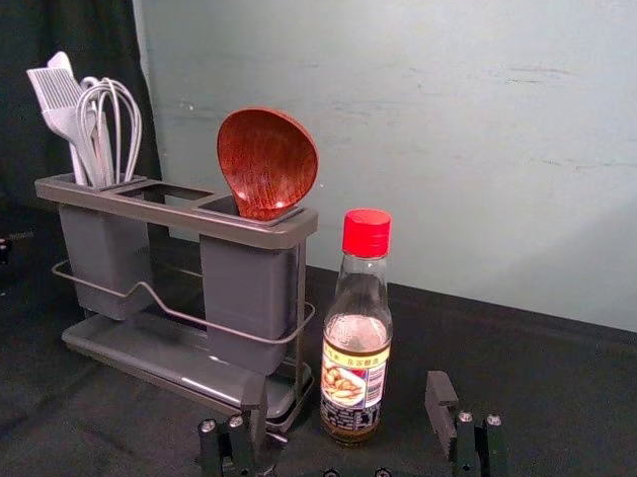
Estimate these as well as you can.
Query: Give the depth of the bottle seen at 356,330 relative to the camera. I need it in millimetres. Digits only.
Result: 254
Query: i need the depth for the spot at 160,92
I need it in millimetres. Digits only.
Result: 909
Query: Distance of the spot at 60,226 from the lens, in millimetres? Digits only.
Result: 678
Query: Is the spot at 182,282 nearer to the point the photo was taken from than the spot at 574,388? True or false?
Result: false
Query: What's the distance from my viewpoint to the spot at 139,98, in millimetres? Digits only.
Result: 889
